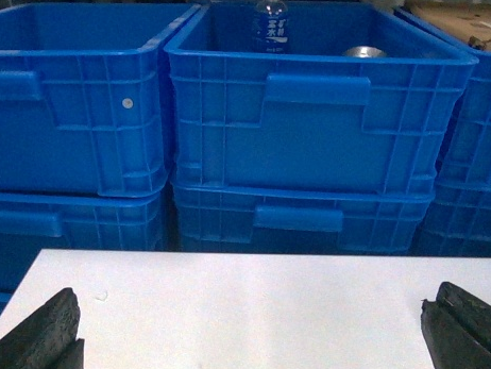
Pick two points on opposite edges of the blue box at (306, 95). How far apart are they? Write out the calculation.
True span ~ 29.3 cm
Endpoints: (175, 91), (455, 101)
Span in pixels = sqrt((455 - 175)**2 + (101 - 91)**2) = 280 px
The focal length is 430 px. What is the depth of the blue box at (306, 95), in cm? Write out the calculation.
Depth = focal length * true span / span in pixels = 430 * 29.3 / 280 = 45.0 cm
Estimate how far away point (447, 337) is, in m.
0.095
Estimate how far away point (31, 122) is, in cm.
44.2
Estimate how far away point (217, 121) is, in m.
0.470
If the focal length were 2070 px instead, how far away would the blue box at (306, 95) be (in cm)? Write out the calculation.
Depth = focal length * true span / span in pixels = 2070 * 29.3 / 280 = 216.6 cm
